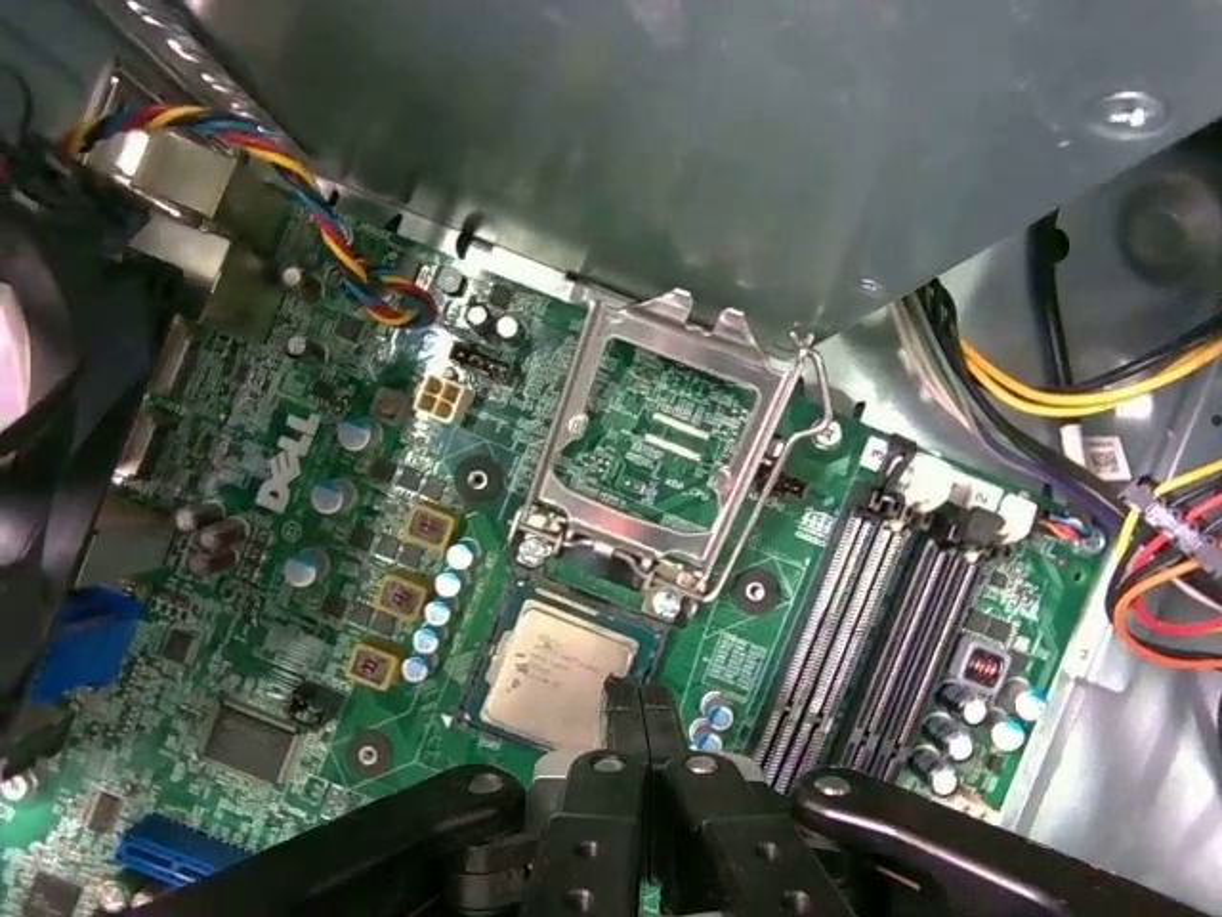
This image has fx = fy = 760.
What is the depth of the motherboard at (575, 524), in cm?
17.7
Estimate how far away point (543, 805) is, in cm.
10.5
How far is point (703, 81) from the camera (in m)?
0.083
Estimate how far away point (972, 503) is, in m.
0.177
